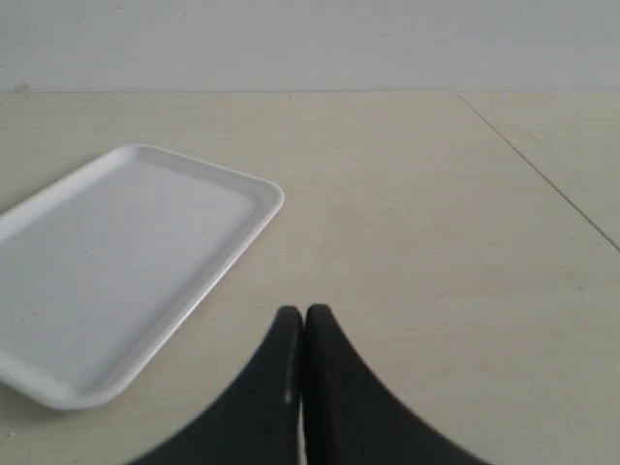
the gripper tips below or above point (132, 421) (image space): Above.
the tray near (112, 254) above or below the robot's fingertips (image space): Above.
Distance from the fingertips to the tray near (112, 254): 29.5 centimetres.
